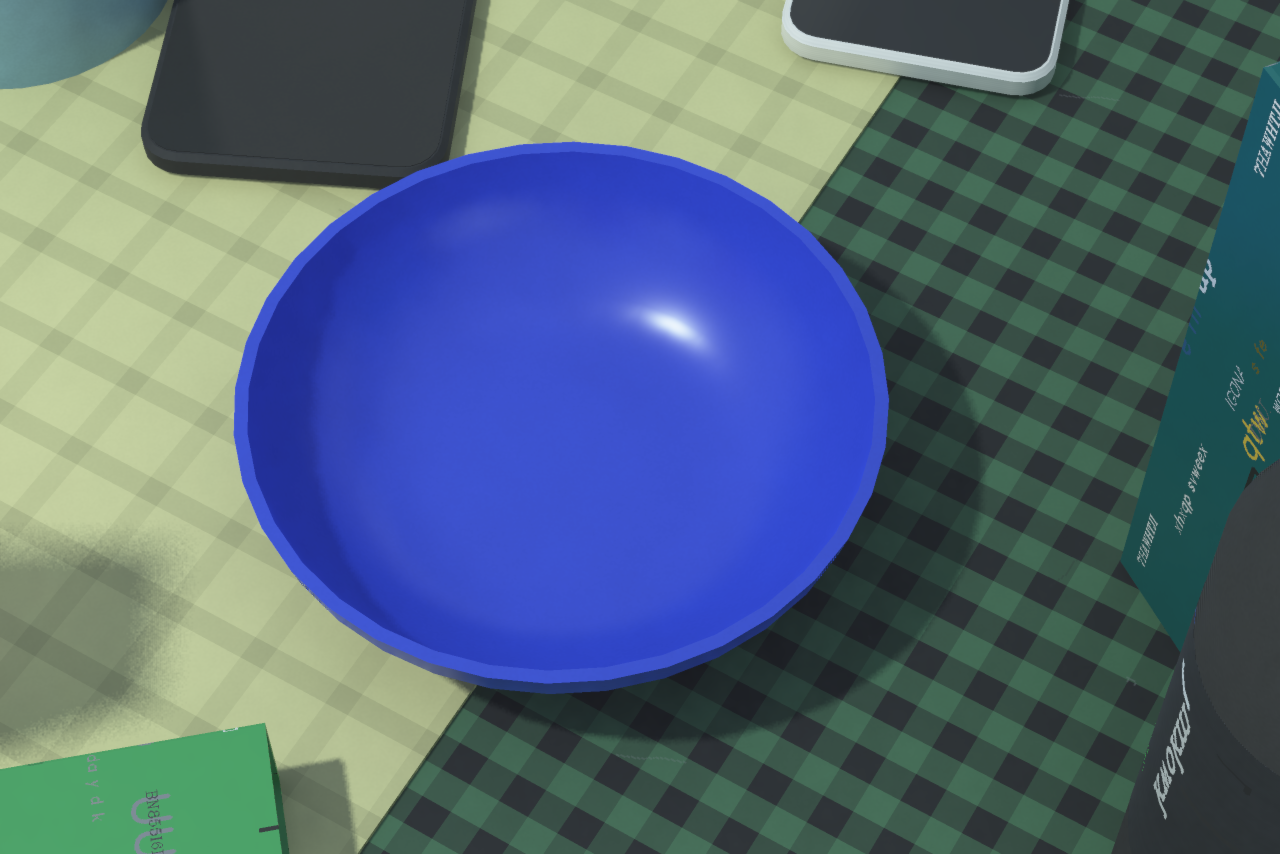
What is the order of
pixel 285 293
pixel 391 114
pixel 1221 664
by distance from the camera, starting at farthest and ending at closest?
pixel 391 114
pixel 285 293
pixel 1221 664

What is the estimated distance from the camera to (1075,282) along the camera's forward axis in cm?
63.7

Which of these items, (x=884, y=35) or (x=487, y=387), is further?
(x=884, y=35)

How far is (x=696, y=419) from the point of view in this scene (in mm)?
609

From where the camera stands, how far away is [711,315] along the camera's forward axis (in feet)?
2.020

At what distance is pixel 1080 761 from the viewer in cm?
56.5

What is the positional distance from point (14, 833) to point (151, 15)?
24.4cm

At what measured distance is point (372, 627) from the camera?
540mm

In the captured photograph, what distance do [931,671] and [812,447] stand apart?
0.057m

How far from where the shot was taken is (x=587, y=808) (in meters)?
0.560

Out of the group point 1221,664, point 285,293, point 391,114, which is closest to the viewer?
point 1221,664

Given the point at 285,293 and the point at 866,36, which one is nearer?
the point at 285,293

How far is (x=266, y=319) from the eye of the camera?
1.915ft

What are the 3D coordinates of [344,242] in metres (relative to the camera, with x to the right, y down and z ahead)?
(-0.068, -0.042, 0.600)

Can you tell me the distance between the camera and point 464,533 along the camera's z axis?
592mm

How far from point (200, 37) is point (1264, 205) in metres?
0.307

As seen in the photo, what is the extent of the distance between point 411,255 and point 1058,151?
0.554 ft

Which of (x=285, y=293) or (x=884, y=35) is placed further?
(x=884, y=35)

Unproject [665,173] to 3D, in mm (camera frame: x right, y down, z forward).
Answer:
(6, -59, 610)

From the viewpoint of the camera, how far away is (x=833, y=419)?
589mm

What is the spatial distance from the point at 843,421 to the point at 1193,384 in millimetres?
90

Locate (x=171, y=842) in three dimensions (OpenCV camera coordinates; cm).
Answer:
(-9.4, 8.4, 52.7)

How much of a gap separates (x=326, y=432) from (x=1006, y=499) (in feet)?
0.515
